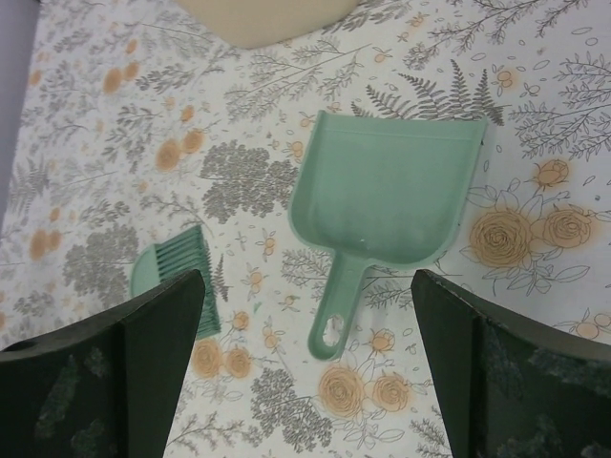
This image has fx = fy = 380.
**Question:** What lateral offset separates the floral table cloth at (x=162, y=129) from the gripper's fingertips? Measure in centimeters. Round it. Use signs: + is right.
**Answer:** -18

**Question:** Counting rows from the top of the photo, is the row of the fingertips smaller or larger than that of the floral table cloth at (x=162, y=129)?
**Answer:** larger

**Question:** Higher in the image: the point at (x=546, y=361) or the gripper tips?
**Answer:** the gripper tips

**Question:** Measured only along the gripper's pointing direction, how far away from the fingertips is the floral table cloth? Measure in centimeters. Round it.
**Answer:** 31

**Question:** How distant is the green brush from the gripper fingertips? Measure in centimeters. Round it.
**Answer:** 29

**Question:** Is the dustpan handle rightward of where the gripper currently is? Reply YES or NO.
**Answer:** YES

